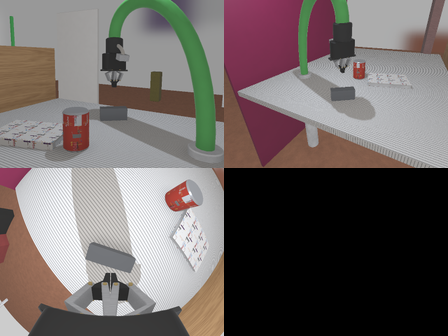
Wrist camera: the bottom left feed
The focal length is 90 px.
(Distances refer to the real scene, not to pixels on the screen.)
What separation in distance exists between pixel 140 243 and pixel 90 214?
0.536 ft

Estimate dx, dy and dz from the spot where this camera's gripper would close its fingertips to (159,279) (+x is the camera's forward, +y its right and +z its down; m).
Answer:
(0.155, 0.164, 0.059)

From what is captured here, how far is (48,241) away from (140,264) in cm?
29.5

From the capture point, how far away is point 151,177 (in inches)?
8.06

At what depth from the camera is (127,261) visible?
7.89 inches

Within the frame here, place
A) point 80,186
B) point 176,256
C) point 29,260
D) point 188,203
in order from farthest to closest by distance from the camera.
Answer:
1. point 29,260
2. point 176,256
3. point 80,186
4. point 188,203

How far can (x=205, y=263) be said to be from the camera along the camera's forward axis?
11.02 inches

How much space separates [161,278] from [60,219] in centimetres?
37.4

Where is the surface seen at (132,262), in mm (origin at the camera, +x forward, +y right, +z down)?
(201, 47, 24)

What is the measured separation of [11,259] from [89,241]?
172.3 cm

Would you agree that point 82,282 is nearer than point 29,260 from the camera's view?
Yes

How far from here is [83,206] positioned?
0.219m

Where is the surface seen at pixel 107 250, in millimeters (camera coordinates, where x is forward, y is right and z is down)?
(194, -9, -3)

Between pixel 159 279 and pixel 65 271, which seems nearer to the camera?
pixel 65 271

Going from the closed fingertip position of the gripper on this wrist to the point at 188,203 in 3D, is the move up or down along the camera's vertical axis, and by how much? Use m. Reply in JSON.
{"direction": "up", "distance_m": 0.159}

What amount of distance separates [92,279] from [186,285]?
402mm

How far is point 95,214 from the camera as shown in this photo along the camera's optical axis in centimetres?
22.5

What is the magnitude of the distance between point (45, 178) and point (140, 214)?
1.192 feet

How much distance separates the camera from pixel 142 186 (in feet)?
0.698

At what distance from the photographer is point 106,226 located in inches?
9.16

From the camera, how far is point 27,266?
857mm

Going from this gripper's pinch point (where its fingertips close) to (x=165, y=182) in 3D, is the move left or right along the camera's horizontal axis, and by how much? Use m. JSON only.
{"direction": "right", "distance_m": 0.189}

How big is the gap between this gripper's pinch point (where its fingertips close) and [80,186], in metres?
0.261

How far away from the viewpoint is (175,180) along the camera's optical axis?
20.5 centimetres

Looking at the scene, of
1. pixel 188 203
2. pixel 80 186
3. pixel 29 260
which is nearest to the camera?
pixel 188 203

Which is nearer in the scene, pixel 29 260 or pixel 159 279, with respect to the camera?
pixel 159 279

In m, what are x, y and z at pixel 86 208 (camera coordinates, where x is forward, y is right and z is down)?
(0.220, -0.069, -0.119)
